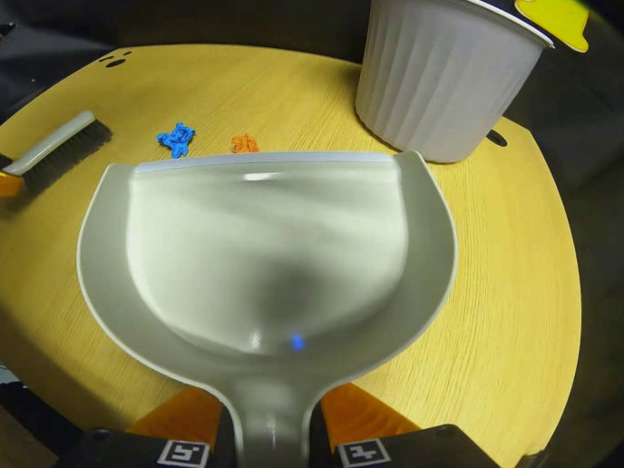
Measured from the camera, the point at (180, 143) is 251 mm away.
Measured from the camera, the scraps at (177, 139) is 250 mm away.
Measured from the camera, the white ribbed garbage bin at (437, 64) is 178 mm away.
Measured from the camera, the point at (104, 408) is 126 mm away.
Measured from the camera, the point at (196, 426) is 76 mm away.
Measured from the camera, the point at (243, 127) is 285 mm away.
